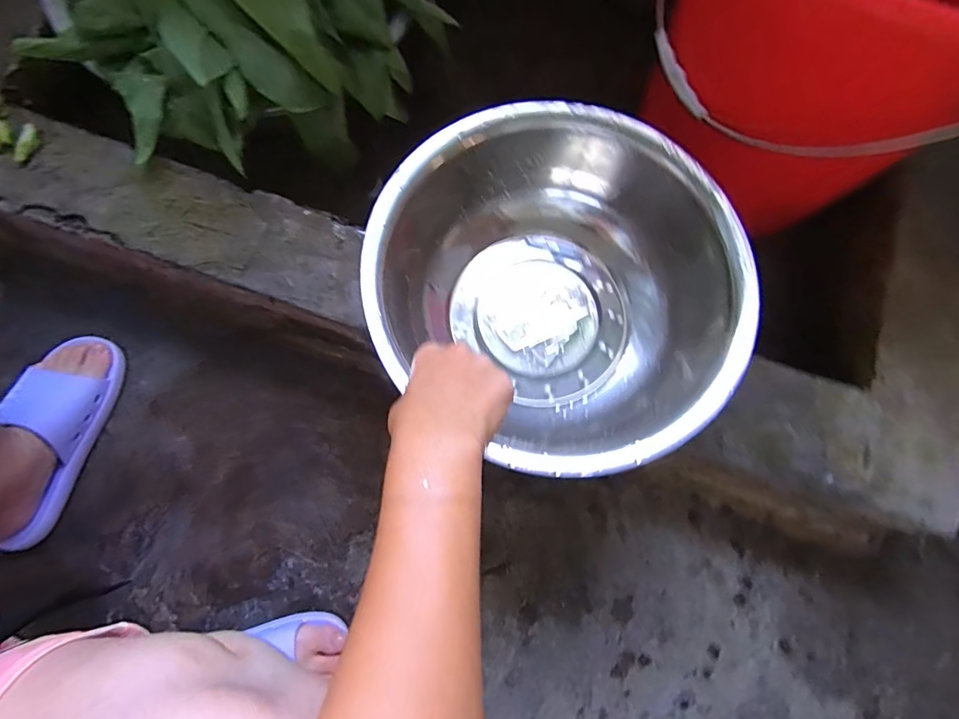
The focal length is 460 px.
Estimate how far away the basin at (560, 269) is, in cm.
42.3
